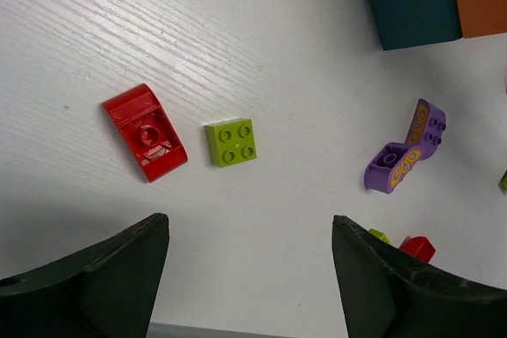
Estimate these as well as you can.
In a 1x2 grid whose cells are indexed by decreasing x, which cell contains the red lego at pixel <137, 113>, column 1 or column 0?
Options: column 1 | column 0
column 1
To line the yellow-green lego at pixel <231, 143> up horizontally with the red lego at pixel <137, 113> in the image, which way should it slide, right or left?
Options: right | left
left
